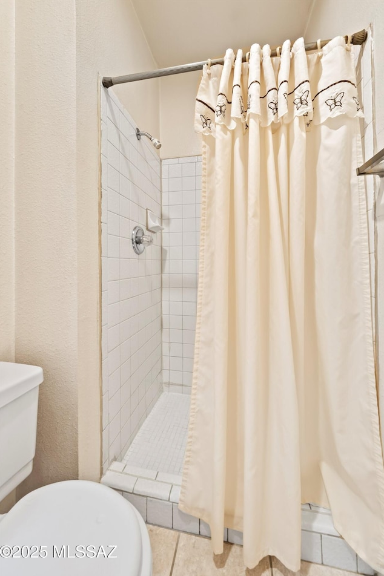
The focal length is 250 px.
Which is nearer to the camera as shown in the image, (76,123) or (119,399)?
(76,123)

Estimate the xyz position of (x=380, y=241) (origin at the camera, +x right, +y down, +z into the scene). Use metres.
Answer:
(0.59, -0.15, 0.80)

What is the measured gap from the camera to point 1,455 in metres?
0.72

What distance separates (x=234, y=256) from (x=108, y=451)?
97cm

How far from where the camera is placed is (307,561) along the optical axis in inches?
34.2

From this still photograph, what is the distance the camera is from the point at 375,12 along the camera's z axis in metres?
0.79

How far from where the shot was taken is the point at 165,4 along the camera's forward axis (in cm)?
137

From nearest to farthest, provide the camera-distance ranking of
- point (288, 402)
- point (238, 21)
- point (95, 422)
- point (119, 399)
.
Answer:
point (288, 402), point (95, 422), point (119, 399), point (238, 21)

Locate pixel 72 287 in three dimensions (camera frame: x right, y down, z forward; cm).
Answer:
(-43, 0, 91)

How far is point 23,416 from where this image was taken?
2.59 ft

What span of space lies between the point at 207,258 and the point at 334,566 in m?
1.13

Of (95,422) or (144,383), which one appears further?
(144,383)

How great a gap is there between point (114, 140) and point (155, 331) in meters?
1.19

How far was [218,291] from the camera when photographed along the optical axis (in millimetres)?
874

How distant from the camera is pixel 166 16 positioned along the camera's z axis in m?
1.43

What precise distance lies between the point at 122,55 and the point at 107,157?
622 millimetres

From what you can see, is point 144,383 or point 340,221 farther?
point 144,383

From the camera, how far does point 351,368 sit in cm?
85

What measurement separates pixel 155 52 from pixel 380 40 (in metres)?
1.47

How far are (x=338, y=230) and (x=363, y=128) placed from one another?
37 cm

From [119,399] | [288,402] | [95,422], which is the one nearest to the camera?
[288,402]

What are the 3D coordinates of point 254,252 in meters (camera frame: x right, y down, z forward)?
(0.21, -0.12, 0.84)

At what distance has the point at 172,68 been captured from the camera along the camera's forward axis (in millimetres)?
979
